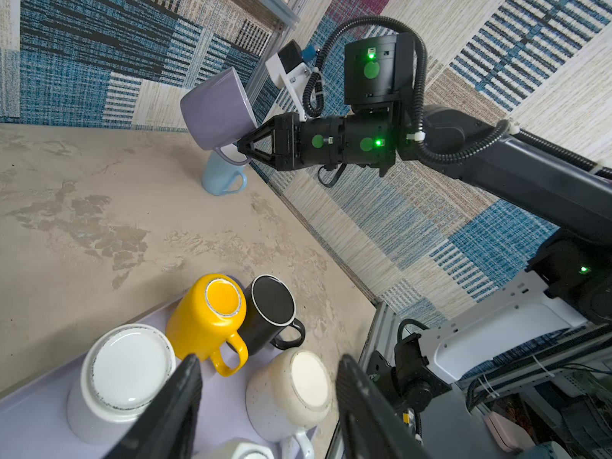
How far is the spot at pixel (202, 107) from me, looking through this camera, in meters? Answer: Maybe 0.317 m.
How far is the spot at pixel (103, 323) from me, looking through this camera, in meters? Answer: Maybe 0.299 m.
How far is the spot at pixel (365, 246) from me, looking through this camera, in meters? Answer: Maybe 0.798 m.
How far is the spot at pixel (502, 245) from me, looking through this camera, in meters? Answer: Maybe 0.660 m.
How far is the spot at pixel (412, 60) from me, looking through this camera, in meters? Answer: Maybe 0.280 m.
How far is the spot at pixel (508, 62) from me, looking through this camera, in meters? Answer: Maybe 0.581 m.
